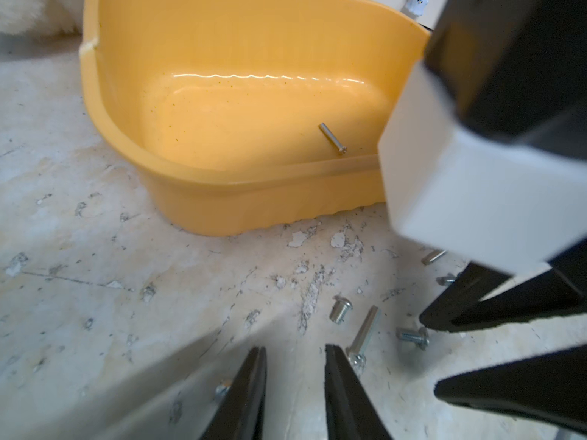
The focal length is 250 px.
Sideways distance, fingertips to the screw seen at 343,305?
right: 2.4 centimetres

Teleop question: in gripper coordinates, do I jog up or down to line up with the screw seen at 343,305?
down

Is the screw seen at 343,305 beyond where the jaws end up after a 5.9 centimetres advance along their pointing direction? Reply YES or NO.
NO

